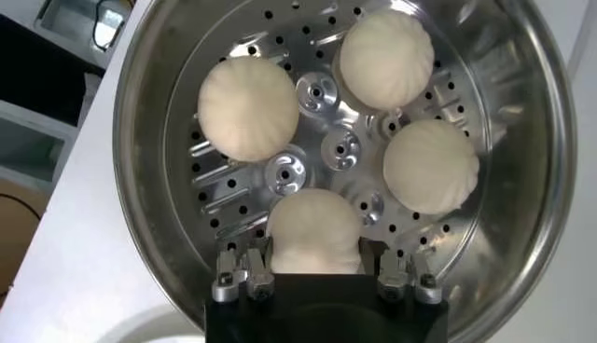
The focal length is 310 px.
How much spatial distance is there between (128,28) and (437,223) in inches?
16.44

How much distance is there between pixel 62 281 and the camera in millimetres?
356

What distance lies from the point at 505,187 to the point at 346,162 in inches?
5.24

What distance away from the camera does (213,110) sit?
20.5 cm

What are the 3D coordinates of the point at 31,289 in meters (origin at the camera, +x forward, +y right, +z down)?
(0.352, -0.314, 0.135)

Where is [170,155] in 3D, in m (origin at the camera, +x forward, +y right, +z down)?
(0.232, -0.100, -0.014)

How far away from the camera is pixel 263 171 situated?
24.7 centimetres

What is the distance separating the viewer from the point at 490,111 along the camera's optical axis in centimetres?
26.3

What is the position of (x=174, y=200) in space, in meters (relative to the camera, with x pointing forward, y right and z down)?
(0.231, -0.096, 0.021)

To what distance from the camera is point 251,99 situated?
0.660 feet

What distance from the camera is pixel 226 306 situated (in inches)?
5.41

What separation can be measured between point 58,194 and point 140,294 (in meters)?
0.153

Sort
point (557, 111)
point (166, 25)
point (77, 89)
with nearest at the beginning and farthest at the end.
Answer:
point (166, 25) → point (557, 111) → point (77, 89)

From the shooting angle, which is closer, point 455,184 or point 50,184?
point 455,184

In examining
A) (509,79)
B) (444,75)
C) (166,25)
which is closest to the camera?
(166,25)

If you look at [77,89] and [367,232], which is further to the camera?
[77,89]

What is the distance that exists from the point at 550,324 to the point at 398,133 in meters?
0.322

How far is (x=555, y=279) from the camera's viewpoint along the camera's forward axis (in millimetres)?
375

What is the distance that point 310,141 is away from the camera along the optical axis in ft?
0.831

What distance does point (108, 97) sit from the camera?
0.371m

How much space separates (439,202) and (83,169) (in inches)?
15.39

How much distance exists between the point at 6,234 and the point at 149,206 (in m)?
1.043

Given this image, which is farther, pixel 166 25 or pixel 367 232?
pixel 367 232
